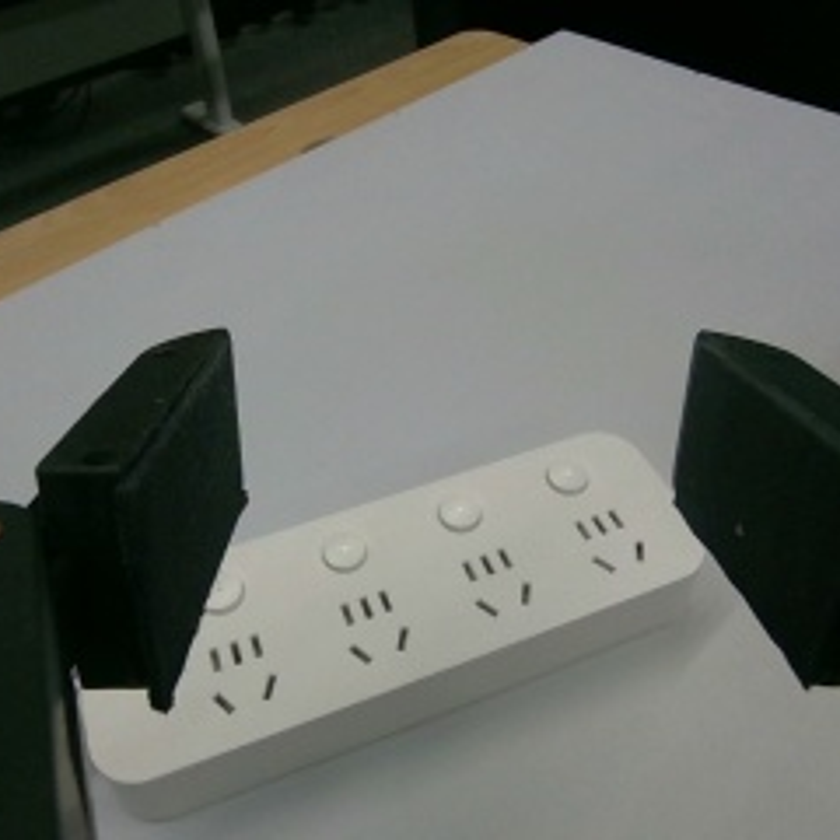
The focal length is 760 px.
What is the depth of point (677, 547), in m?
0.254
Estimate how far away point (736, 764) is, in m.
0.236
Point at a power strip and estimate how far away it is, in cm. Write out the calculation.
Location: (397, 607)
Edges: (342, 516), (421, 718)
Apparent size = sqrt((421 - 342)^2 + (718 - 516)^2) = 217 px
True size: about 7.1 cm
Depth = focal length * true size / apparent size = 760 * 7.1 / 217 = 24.9 cm
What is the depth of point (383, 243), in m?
0.434
